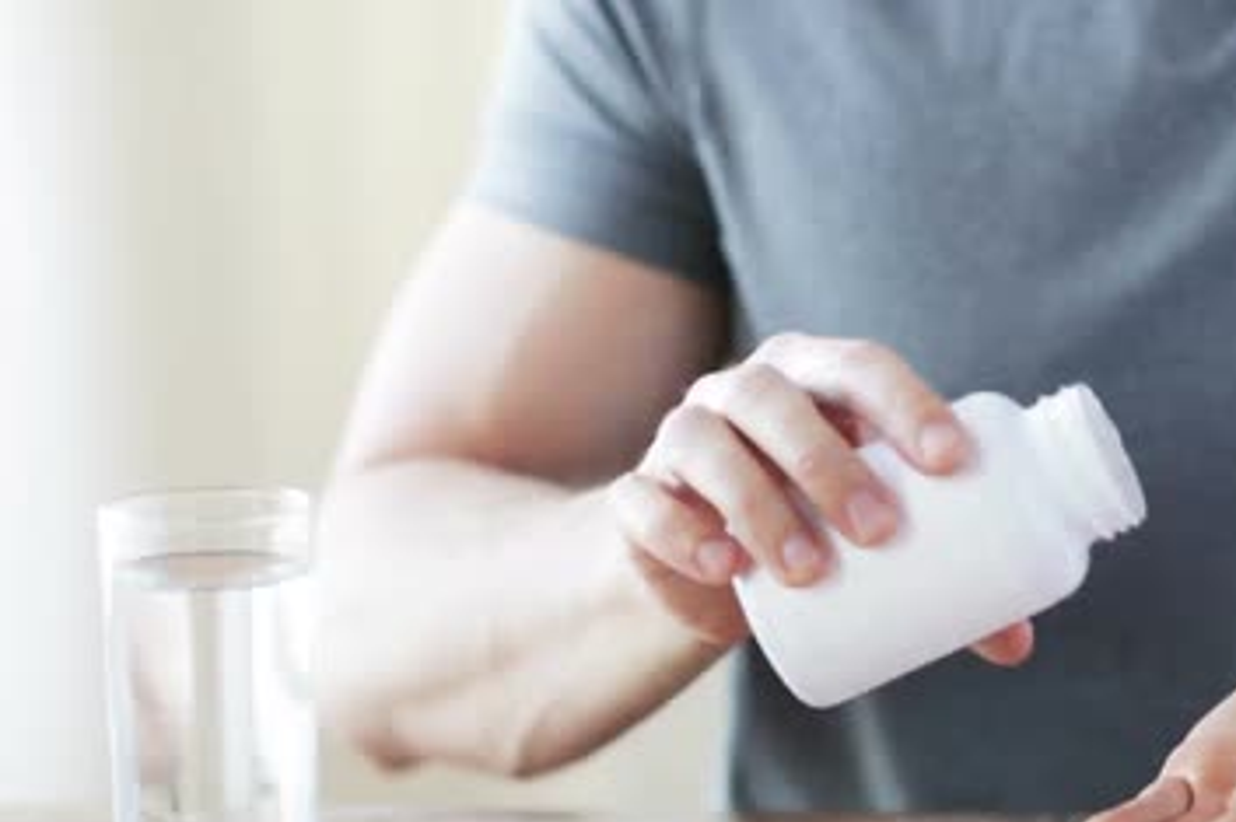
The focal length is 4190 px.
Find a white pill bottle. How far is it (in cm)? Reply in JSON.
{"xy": [954, 547], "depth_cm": 115.9}
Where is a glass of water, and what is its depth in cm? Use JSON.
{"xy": [211, 746], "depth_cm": 117.5}
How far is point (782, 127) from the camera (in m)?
1.578
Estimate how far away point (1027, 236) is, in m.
1.560
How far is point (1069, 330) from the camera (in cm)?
155.8
